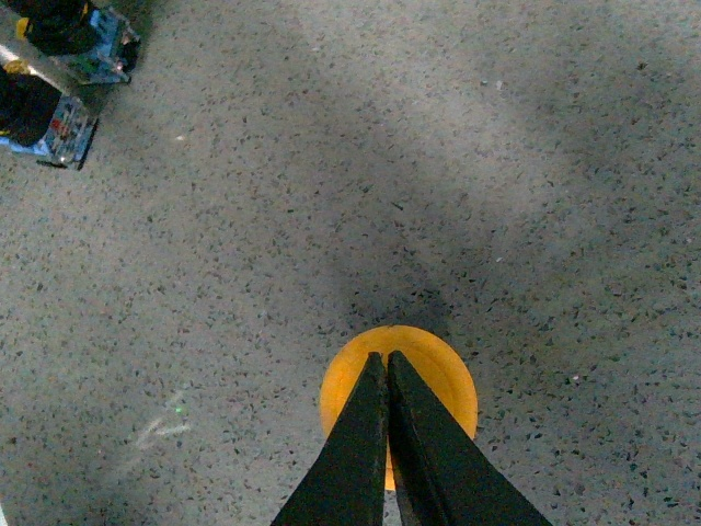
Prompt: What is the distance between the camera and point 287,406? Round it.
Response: It's 17 cm away.

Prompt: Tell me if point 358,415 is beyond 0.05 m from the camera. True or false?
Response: True

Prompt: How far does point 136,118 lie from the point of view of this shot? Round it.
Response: Roughly 22 cm.

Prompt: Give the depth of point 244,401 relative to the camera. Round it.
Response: 18 cm, roughly.

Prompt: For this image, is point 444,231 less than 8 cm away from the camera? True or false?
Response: False

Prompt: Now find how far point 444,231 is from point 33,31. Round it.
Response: roughly 23 cm

